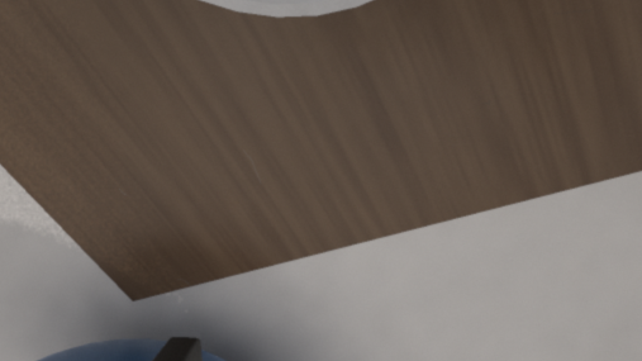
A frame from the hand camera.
<question>How far ahead along the tool axis is the spot at (x=327, y=248) from the TCP? Reply in plain English.</question>
<answer>Close to 8.4 centimetres.</answer>
<question>what sideways move puts the gripper in line with the spot at (x=579, y=313)? Reply in plain English.</question>
<answer>That's 6.7 centimetres to the right.</answer>
<question>what's the forward distance to the spot at (x=579, y=313) from the fingertips along the gripper's axis
Reply in plain English.</question>
<answer>8.3 centimetres ahead.</answer>
<question>The spot at (x=327, y=248) right of the gripper?</question>
<answer>Nope.</answer>
